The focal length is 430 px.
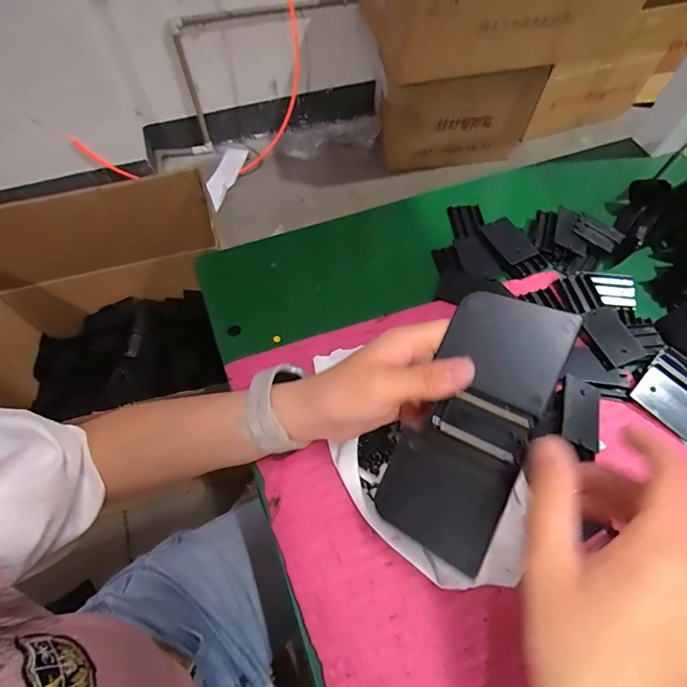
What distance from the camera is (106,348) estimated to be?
1.12 m

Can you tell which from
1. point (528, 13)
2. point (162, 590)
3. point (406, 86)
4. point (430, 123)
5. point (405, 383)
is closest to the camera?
point (405, 383)

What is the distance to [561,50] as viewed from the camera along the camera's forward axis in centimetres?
133.3

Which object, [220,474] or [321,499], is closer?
[321,499]

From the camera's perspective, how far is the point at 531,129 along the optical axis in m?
1.67

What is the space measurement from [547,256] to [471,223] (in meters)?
0.09

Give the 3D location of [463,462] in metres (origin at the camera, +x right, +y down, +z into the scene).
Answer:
(0.072, 0.071, 0.258)

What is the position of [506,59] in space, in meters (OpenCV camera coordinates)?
(0.466, -0.814, 1.230)

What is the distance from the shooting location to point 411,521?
0.26m

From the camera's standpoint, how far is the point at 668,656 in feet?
0.54

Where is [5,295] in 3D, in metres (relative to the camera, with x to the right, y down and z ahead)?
(-0.815, -0.116, 1.035)

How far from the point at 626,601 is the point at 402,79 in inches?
53.40

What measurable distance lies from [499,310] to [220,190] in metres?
1.45

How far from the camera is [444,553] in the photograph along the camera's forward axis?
0.25m

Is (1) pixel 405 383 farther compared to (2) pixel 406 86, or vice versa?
(2) pixel 406 86

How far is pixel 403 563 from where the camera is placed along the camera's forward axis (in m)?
0.30

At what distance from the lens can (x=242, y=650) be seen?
43.2cm

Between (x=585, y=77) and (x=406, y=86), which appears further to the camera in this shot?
(x=585, y=77)

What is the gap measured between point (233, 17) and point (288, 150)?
42.9 centimetres

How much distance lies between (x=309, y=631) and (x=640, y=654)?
0.636 feet

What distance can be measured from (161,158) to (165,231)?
692mm

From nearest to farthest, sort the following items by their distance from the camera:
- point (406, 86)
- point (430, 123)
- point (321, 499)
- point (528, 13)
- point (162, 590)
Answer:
point (321, 499) < point (162, 590) < point (528, 13) < point (406, 86) < point (430, 123)

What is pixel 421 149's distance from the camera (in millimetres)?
1504
